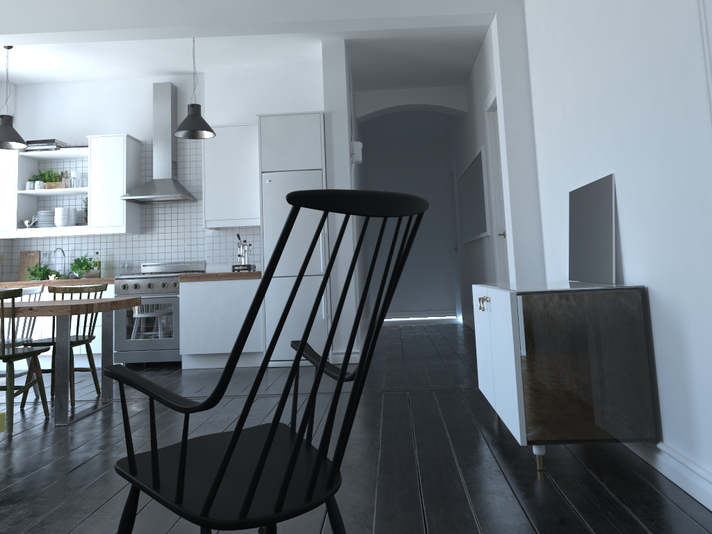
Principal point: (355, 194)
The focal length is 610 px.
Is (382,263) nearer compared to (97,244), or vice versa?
(97,244)

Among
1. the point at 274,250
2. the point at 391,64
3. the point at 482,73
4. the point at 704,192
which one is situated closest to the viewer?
the point at 274,250

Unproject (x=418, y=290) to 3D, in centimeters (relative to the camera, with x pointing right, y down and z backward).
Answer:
(107, 165, -1041)

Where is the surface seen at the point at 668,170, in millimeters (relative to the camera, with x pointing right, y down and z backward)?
(1160, -87, -2273)

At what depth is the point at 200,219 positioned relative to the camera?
666 cm

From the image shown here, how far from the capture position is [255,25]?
4560 millimetres

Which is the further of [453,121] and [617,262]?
[453,121]

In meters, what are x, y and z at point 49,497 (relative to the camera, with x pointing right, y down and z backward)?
(-1.22, 1.21, -2.44)

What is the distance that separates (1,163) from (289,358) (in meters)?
3.74

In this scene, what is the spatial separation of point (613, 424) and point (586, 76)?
5.86 m

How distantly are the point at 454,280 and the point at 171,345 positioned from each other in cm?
539

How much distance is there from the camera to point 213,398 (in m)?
1.27

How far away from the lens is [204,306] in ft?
18.7

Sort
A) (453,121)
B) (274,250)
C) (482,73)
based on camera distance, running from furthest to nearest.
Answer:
(453,121) > (482,73) > (274,250)

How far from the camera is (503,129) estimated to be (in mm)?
4356

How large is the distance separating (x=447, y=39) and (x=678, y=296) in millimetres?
4347

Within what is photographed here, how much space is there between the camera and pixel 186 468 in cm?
154

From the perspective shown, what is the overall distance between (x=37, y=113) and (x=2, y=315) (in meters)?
4.01

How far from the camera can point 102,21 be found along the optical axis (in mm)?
4596

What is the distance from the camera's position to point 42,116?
691 cm

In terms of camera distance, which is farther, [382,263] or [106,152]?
[382,263]

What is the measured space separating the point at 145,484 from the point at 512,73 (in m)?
3.68

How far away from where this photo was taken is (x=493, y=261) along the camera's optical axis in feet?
20.6
